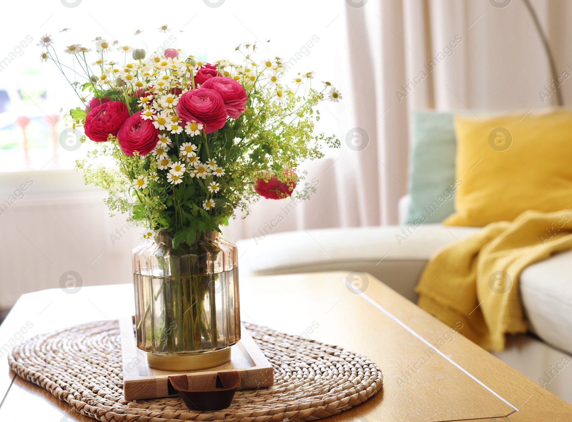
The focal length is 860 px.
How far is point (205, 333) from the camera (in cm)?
112.7
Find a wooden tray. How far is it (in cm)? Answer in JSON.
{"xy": [158, 378], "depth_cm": 110.9}
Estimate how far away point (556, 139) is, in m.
2.388
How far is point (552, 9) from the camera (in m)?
3.323
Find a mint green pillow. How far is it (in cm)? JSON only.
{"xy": [431, 167], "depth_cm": 267.2}
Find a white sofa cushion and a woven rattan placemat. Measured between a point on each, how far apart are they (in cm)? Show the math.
White sofa cushion: at (351, 251), depth ≈ 216.3 cm
Woven rattan placemat: at (102, 378), depth ≈ 117.8 cm
Difference in the image plane ≈ 43.6 cm
Depth difference = 216.3 - 117.8 = 98.5 cm
Straight-line distance = sqrt(difference in the image plane^2 + depth difference^2) = sqrt(43.6^2 + 98.5^2) = 107.7 cm
